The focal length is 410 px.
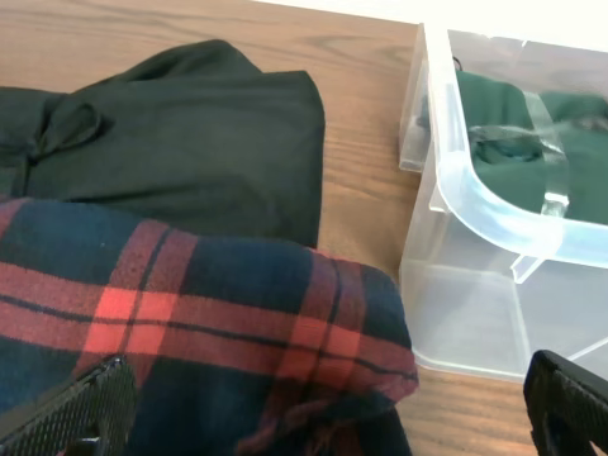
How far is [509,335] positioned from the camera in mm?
190

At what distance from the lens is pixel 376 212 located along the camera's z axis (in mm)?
305

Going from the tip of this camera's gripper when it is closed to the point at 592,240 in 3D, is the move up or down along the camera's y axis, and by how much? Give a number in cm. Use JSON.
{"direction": "up", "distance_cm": 3.0}

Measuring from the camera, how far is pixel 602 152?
244 millimetres

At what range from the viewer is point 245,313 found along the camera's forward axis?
174 millimetres

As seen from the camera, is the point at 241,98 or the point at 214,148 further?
the point at 241,98

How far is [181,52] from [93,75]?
0.360 feet

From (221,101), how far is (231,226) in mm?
107

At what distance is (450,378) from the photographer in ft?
0.74

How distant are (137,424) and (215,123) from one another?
181 mm

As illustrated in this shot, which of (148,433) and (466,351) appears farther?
(466,351)

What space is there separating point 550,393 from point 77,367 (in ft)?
0.54

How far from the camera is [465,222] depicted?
124 mm

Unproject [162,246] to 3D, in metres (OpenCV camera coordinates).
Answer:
(-0.061, 0.008, 0.180)

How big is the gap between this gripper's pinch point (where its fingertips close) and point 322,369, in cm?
7.6

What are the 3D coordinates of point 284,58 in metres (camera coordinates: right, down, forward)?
(-0.021, -0.184, 0.449)

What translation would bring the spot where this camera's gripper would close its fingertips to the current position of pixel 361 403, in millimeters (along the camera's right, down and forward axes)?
(20, 36, 69)

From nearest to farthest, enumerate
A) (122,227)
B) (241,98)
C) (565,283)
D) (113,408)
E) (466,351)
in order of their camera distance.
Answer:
(113,408) < (565,283) < (122,227) < (466,351) < (241,98)

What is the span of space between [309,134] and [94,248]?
0.16 m

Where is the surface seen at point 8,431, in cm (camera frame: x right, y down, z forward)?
(-4.4, 3.0, 6.3)

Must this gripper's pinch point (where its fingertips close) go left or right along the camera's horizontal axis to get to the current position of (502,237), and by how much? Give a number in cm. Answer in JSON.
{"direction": "right", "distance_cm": 5.7}

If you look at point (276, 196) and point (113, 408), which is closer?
point (113, 408)

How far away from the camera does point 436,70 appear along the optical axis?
178mm

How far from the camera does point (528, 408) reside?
0.09m

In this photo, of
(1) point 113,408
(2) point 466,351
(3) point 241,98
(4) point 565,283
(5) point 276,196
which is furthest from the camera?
(3) point 241,98

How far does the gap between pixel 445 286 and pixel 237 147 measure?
15.0cm

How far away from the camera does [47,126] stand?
0.862ft
